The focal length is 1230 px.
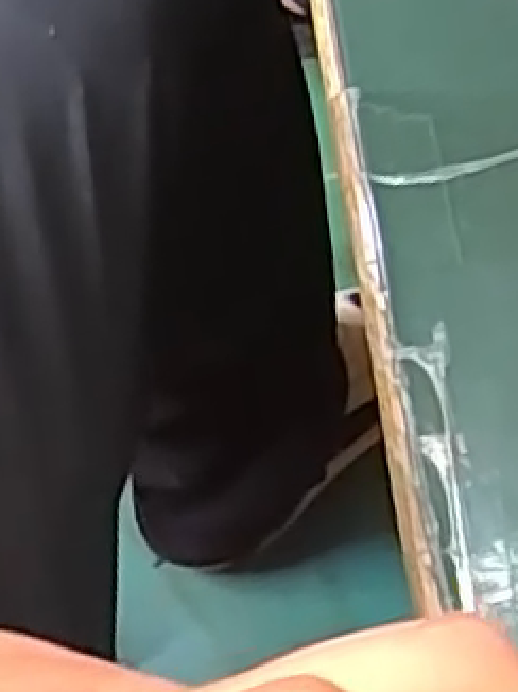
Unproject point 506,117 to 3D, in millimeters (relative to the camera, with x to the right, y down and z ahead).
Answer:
(59, -55, 296)

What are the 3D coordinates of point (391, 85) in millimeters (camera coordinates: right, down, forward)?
(32, -63, 296)

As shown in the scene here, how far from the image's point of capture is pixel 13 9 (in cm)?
48.2

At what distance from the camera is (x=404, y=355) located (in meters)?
0.273

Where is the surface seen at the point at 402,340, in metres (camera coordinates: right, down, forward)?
(0.031, -0.002, 0.274)

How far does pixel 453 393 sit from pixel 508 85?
0.266 ft

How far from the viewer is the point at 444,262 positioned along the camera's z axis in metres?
0.280

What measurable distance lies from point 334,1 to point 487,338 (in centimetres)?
9.7

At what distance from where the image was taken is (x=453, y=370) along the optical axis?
272mm

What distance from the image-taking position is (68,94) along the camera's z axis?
1.536 ft

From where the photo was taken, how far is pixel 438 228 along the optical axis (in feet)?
0.930

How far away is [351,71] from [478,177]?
0.132 ft

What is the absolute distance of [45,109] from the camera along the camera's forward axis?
0.465 m

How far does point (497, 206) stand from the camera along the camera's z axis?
0.287m

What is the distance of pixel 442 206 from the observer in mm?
286
